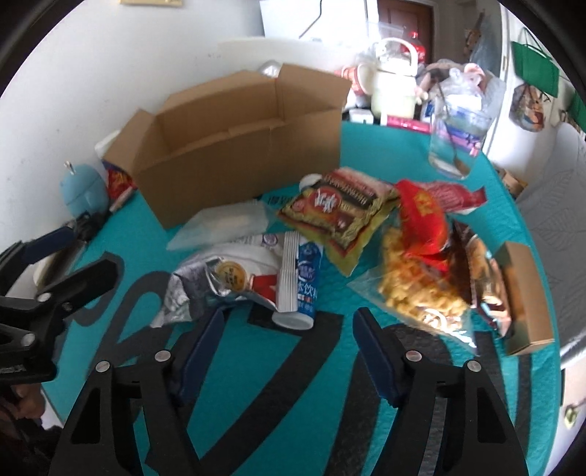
1. How far off is the surface at (308, 125) from whoever took this picture, in cm? Just the number.
20.1
2. In this picture, how far from the camera is the surface at (100, 285), in cm? Just the number.
8.4
3. Find the distance between the surface at (399, 125) and the camera. [cm] Just the number.
34.4
4. Which would the camera see as farther away: the surface at (201, 285) or the surface at (332, 74)?
surface at (332, 74)
5. What's the distance to the surface at (211, 183) from the camera position, in cm? Just the number.
21.5
6. How much distance separates the camera from the surface at (122, 119), in cm? Just the number.
35.3
7. How far do you reckon the surface at (308, 125) is from the surface at (201, 285), in cm? Just the number.
17.8
